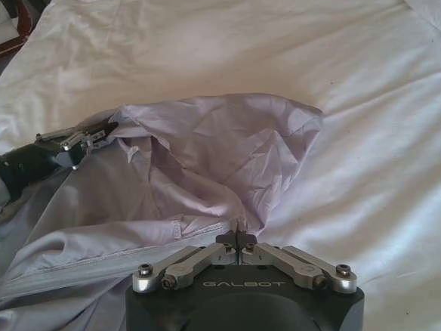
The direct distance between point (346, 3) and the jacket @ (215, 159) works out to 414 millimeters.
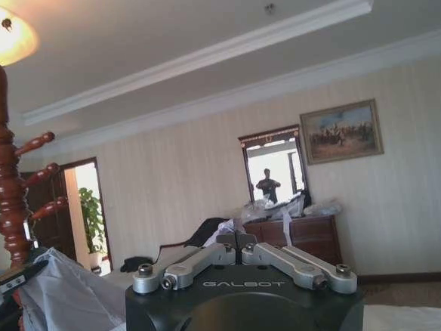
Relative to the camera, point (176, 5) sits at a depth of 2061 millimeters.
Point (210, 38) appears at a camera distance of 2623 millimeters.
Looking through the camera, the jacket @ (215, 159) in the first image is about 367 millimeters away.
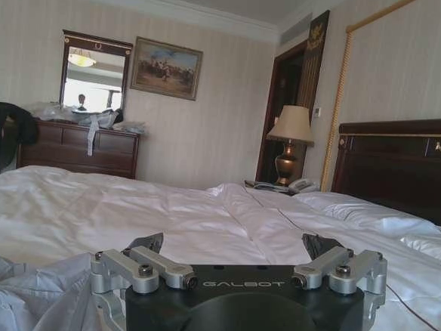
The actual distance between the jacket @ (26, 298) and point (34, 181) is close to 1071 millimeters.
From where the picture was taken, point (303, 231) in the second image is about 3022 millimeters away.
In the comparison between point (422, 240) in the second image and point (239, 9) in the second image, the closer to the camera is point (239, 9) in the second image.
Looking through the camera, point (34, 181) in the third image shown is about 1339 millimeters away.
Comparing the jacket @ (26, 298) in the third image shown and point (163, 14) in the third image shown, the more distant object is point (163, 14) in the third image shown.
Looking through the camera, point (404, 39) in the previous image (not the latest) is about 3096 millimeters away.
